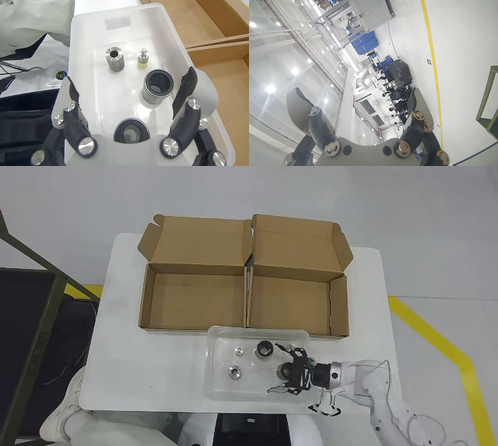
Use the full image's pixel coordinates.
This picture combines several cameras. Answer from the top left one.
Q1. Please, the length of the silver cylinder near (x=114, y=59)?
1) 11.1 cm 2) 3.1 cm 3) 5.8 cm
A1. 3

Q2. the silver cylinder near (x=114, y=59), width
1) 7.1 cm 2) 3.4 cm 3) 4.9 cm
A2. 2

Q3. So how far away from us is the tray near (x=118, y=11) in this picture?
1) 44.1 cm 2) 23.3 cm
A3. 2

